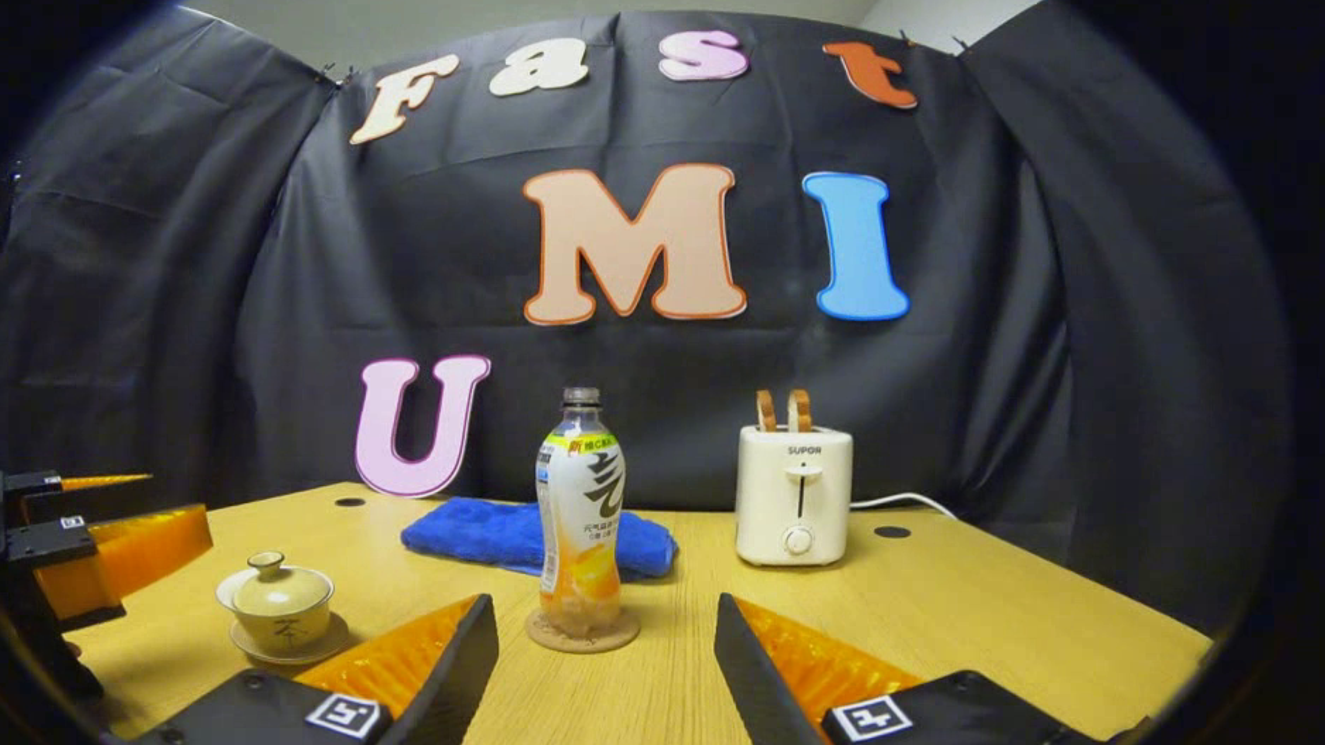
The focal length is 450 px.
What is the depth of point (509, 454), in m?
0.783
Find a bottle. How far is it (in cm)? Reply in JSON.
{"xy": [578, 458], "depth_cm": 29.0}
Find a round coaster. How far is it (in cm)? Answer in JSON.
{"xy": [622, 631], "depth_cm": 31.6}
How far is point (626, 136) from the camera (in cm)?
72.5
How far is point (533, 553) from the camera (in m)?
0.459
